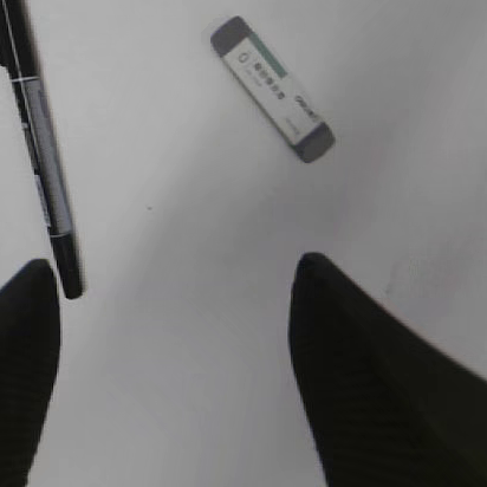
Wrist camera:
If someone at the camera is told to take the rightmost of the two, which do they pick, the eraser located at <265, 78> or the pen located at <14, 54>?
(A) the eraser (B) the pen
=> (A) the eraser
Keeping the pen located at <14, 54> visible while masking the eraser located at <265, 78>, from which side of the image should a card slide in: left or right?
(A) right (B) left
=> (A) right
